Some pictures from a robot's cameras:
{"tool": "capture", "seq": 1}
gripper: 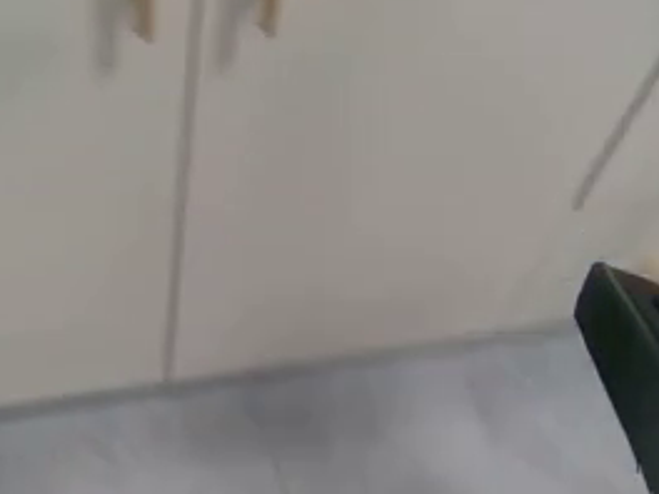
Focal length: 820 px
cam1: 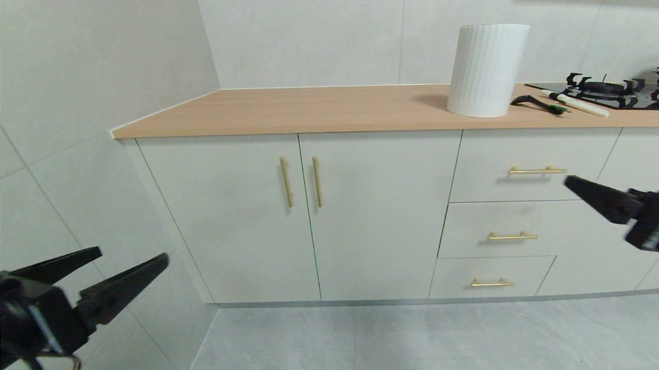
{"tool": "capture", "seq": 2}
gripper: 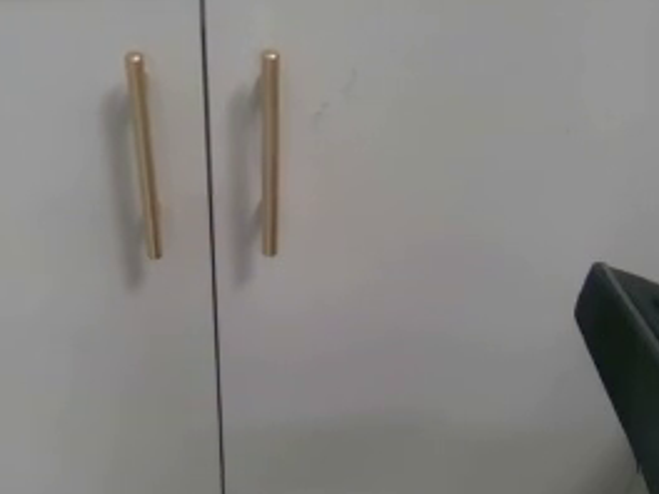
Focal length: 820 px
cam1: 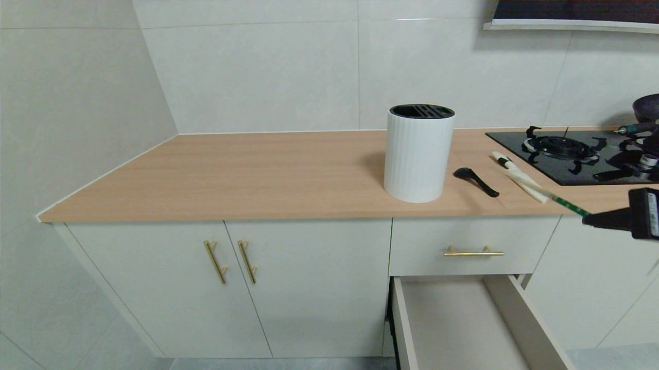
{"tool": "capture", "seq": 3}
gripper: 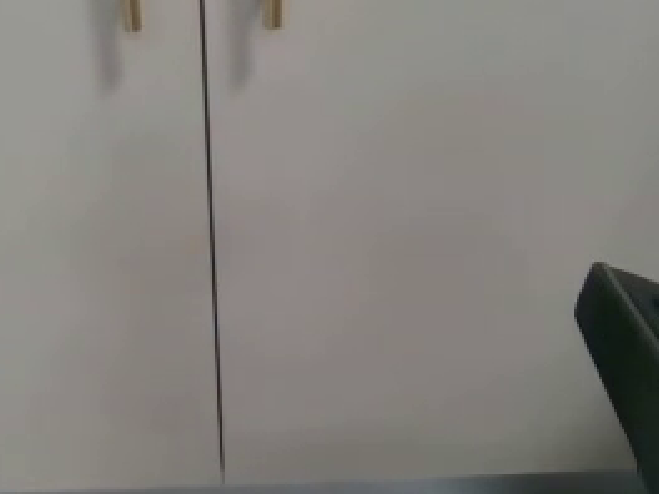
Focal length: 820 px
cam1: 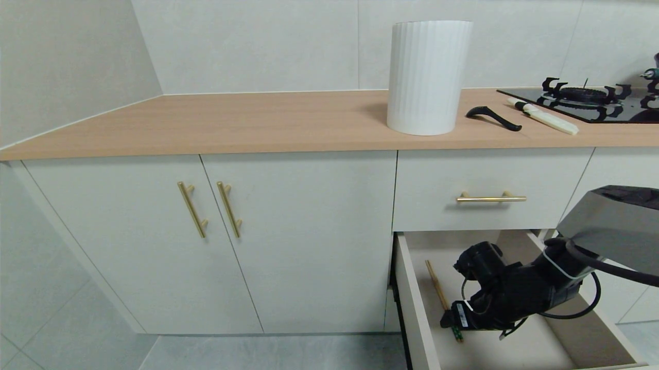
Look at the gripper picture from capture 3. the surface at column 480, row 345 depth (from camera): 67.3 cm
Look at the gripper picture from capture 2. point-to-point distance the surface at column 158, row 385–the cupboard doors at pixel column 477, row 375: 26.7 cm
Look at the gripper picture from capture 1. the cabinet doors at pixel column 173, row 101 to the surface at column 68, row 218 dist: 13.1 cm
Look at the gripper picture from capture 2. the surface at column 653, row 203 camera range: 61.4 cm
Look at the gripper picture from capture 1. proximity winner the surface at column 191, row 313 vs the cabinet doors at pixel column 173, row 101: The cabinet doors at pixel column 173, row 101
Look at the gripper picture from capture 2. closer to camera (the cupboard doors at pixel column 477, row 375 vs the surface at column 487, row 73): The surface at column 487, row 73
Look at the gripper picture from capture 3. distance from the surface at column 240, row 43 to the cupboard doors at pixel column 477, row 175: 18.9 cm
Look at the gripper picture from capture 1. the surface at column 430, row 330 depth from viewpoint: 95.1 cm
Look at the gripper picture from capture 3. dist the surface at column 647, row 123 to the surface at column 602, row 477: 43.5 cm
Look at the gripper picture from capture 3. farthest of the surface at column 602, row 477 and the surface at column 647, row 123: The surface at column 602, row 477
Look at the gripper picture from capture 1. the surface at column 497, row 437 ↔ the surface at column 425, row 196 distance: 40.2 cm
